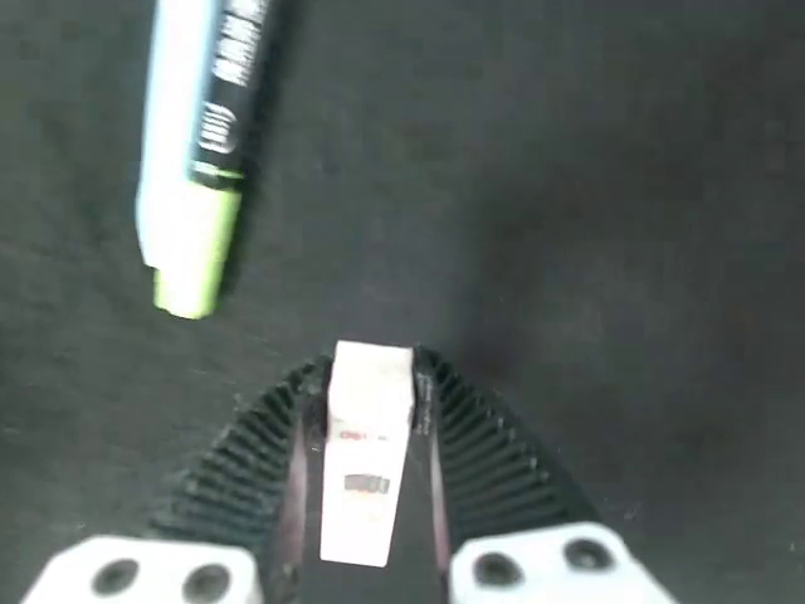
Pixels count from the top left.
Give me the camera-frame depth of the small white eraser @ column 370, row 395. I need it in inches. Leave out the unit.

4.8

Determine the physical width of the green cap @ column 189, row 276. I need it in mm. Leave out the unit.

16

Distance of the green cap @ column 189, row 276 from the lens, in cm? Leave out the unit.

16.0

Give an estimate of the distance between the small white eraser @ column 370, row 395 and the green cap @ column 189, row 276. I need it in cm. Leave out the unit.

7.0

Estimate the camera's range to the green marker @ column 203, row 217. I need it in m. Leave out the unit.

0.152

